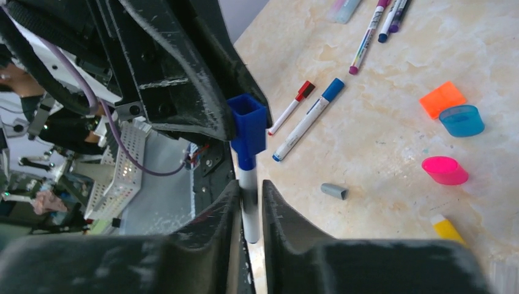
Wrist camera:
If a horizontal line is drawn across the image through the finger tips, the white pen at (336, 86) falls above it.
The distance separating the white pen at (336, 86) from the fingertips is 256 mm.
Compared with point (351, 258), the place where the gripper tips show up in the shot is higher.
